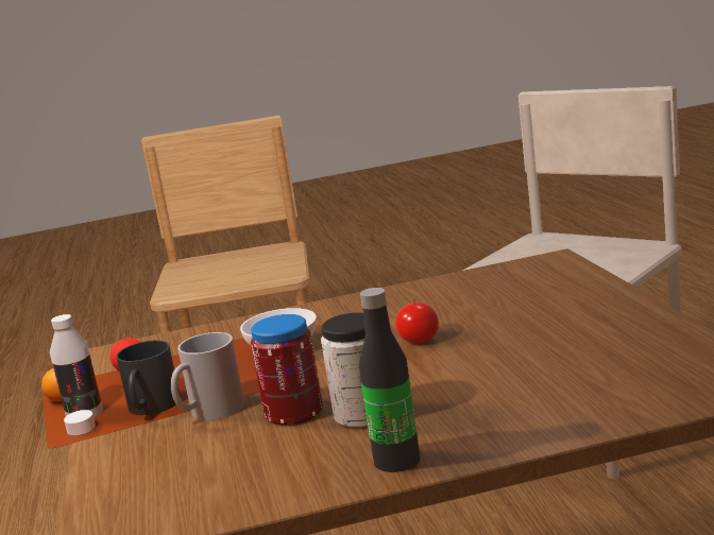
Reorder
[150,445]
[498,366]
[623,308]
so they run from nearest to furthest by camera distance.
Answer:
[150,445], [498,366], [623,308]

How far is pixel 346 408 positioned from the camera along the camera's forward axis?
52.44 inches

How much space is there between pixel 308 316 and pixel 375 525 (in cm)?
76.8

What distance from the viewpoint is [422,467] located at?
3.992ft

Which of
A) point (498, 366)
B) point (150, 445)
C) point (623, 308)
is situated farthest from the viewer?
point (623, 308)

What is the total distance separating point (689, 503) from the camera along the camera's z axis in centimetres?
216.6

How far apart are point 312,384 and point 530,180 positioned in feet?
4.67

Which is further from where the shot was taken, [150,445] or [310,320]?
[310,320]

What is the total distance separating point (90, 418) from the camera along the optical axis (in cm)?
145.4

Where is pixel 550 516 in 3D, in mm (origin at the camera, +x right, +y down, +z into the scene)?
(435, 560, 2189)

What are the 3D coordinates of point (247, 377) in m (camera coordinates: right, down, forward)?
(-0.179, 0.179, 1.570)

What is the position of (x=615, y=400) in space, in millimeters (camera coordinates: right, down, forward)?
(348, 180, 1318)

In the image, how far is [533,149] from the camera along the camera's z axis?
261.1 centimetres

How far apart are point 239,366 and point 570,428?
593 millimetres

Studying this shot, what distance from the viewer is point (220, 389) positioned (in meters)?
1.42

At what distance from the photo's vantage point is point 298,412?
137.2 centimetres

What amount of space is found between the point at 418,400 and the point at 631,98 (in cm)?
129.8

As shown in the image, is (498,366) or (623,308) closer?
(498,366)

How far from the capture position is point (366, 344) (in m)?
1.19

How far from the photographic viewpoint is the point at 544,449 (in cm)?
121.9

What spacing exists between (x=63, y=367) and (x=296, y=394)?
38.1 centimetres

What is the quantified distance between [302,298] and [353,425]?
4.227 feet
